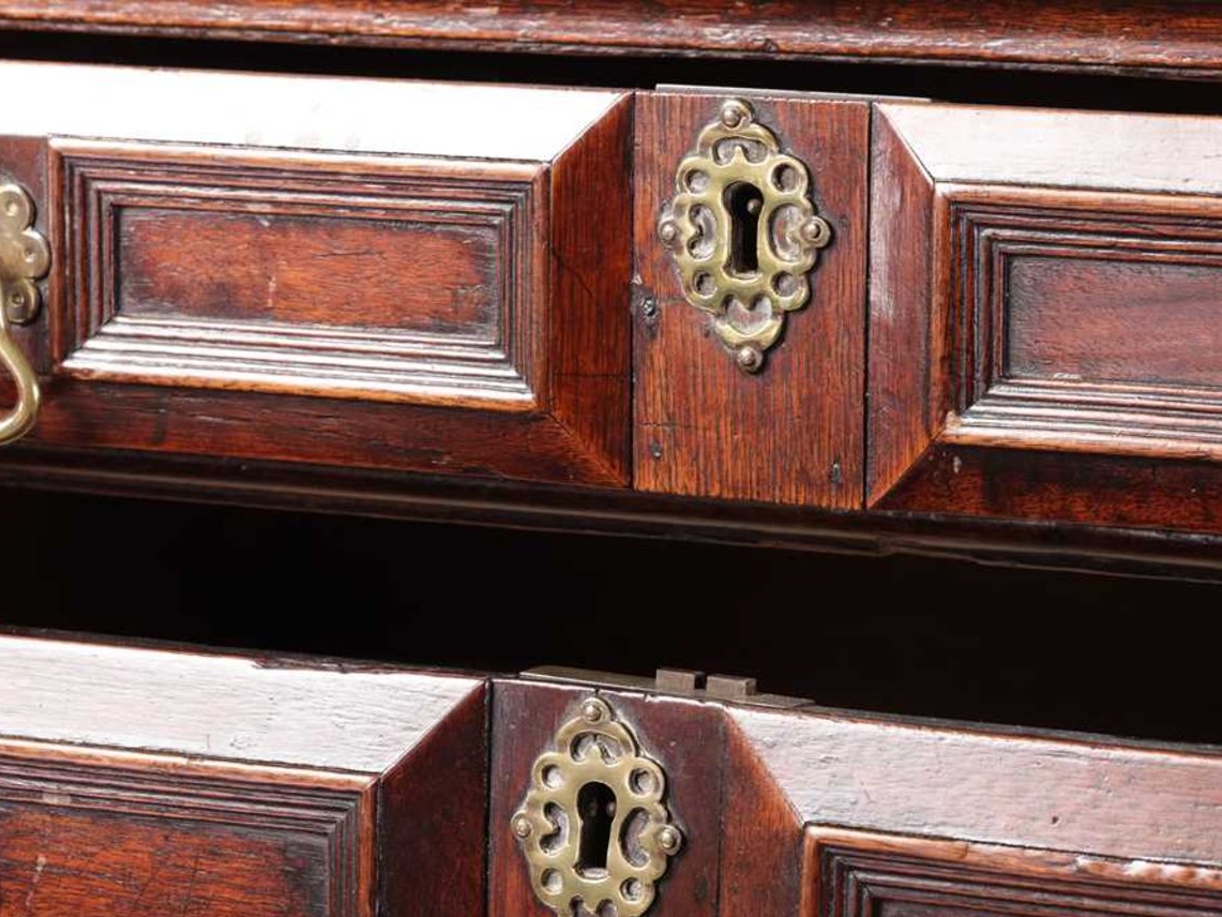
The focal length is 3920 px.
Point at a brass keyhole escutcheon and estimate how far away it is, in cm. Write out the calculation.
Location: (742, 232)
Endpoints: (733, 100), (753, 371)
Apparent size = sqrt((753 - 733)**2 + (371 - 100)**2) = 272 px
True size ~ 7.4 cm
Depth = focal length * true size / apparent size = 3920 * 7.4 / 272 = 106.6 cm
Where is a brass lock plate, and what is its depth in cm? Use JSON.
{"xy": [597, 831], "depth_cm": 109.0}
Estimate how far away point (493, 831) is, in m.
1.09
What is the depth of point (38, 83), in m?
1.11
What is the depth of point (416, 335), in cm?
108.8
